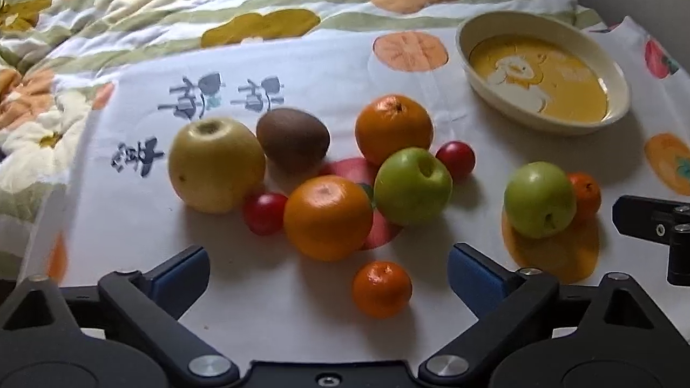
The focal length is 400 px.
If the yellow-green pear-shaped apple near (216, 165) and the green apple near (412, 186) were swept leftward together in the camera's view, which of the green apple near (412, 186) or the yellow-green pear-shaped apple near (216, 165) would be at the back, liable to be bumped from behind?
the green apple
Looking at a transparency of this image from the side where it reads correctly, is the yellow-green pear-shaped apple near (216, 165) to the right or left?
left
